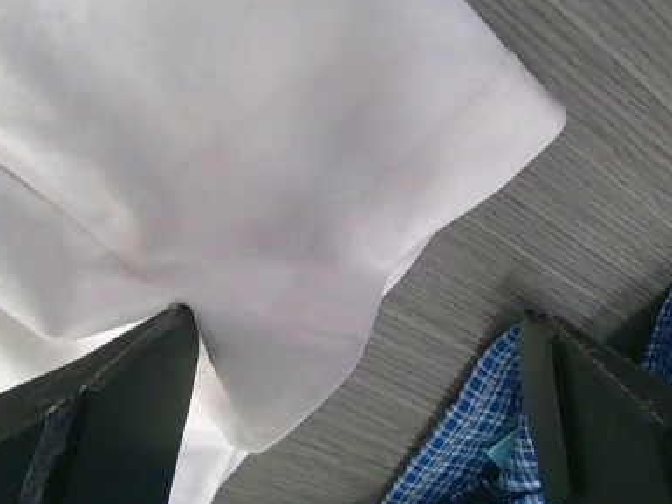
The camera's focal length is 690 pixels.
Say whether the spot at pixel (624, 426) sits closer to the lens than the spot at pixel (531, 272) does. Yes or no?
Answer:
yes
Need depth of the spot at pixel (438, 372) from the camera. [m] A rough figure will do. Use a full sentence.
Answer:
The spot at pixel (438, 372) lies at roughly 0.24m from the camera.
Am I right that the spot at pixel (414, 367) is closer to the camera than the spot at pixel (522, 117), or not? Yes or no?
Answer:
no
